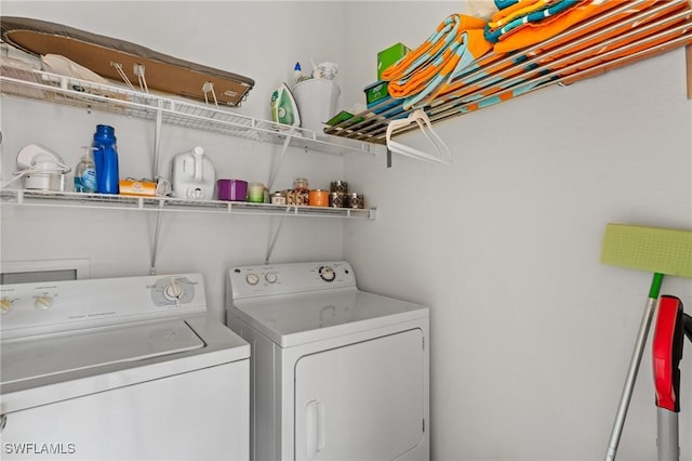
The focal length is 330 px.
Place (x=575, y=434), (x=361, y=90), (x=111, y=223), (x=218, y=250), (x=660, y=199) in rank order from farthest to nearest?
(x=361, y=90)
(x=218, y=250)
(x=111, y=223)
(x=575, y=434)
(x=660, y=199)

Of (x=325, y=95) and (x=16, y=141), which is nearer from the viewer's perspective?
(x=16, y=141)

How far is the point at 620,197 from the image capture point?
112 centimetres

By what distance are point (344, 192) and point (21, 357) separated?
163cm

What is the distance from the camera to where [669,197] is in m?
1.02

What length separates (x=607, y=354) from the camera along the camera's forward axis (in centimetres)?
115

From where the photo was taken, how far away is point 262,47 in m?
2.06

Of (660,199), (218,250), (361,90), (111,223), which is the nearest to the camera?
(660,199)

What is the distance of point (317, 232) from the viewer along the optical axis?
7.47ft

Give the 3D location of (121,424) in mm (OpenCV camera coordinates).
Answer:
(-633, 547, 939)

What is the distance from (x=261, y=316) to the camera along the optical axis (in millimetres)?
1462

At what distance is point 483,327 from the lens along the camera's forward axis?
1.52 meters

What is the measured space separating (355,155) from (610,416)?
1.82 meters

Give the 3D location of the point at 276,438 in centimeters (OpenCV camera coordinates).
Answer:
(-26, 77, 123)

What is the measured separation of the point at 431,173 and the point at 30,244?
6.10ft

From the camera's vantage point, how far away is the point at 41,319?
125cm

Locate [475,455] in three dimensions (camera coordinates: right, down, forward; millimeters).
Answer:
(598, 1039, 1542)

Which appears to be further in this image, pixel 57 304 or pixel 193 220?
pixel 193 220

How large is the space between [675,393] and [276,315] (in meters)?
1.31

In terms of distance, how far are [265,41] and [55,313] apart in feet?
5.91

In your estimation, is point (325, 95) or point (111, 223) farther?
point (325, 95)

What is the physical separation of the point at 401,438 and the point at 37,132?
82.9 inches

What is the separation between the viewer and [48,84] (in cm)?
125
